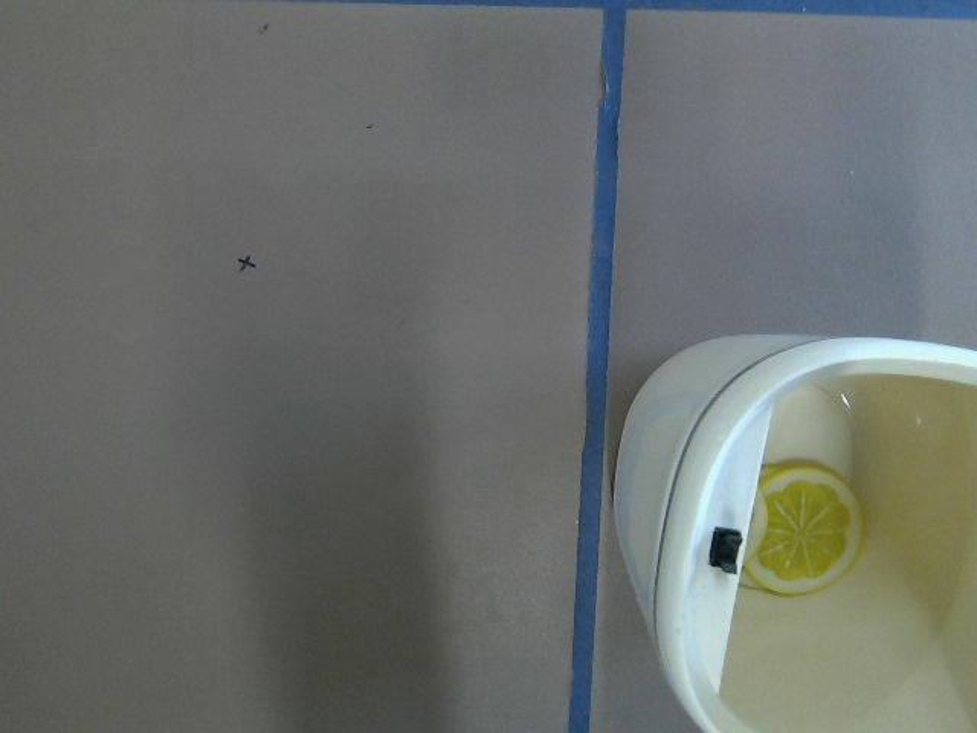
(1) What's the actual width across the yellow citrus slice?
Solution: 4.6 cm.
